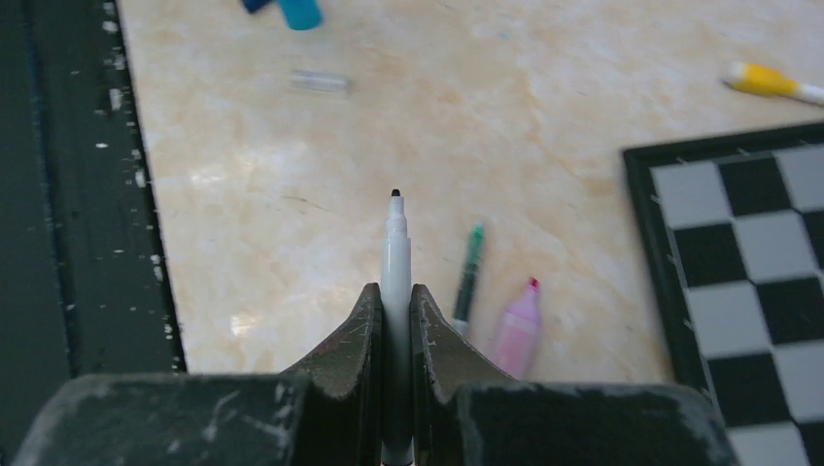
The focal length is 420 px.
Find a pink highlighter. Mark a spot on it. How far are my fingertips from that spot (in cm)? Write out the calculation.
Where the fingertips would meet: pixel (401, 294), depth ≈ 14.9 cm
Pink highlighter: pixel (519, 329), depth ≈ 23.5 cm
Forward = object depth − fingertip depth = 23.5 − 14.9 = 8.6 cm
Right of the fingertips ≈ 6.4 cm
Down from the fingertips ≈ 3.2 cm
Straight-line distance = √(forward² + right² + down²) = √(8.6² + 6.4² + 3.2²) = 11.2 cm
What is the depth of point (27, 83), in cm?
29.4
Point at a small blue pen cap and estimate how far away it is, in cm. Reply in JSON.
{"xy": [301, 23], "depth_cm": 29.4}
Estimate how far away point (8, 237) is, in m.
0.271
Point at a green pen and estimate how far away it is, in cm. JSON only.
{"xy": [476, 237], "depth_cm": 25.4}
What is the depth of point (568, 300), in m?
0.250
